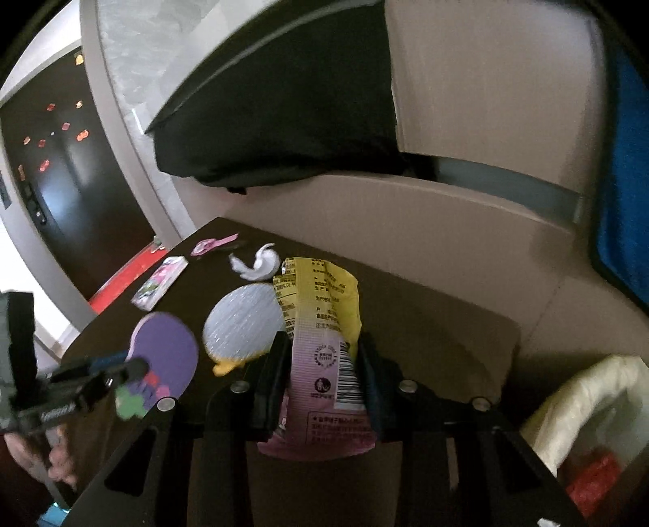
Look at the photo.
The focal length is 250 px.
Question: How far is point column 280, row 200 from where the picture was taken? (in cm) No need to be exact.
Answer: Approx. 34 cm.

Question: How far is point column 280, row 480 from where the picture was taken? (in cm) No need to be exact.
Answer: Approx. 14 cm.

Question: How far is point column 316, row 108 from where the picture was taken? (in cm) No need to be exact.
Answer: Approx. 18 cm.

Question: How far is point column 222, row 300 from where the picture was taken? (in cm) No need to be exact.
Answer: Approx. 28 cm.

